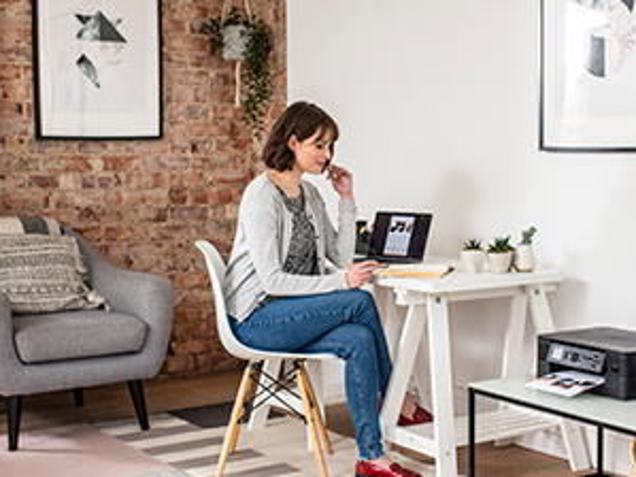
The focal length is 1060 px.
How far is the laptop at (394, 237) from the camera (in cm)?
358.5
